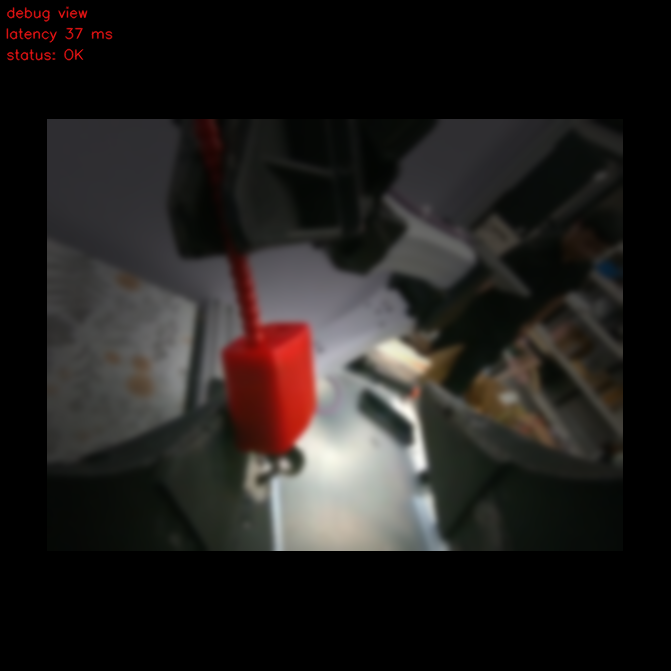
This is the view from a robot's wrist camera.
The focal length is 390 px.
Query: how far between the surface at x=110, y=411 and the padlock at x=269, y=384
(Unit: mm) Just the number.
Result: 474
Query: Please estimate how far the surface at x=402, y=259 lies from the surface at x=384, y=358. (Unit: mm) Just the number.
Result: 685
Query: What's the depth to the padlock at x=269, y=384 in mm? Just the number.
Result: 105
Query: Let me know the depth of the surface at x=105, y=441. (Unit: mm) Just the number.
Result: 461
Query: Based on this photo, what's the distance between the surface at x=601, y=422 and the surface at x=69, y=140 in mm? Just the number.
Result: 4064
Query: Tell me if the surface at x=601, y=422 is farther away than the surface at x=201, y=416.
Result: Yes
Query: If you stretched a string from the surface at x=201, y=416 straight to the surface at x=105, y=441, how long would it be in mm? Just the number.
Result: 444
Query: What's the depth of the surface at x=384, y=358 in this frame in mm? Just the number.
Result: 1028
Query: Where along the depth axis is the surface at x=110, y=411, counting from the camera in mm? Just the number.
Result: 488
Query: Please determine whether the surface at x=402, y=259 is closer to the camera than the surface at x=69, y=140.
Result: Yes
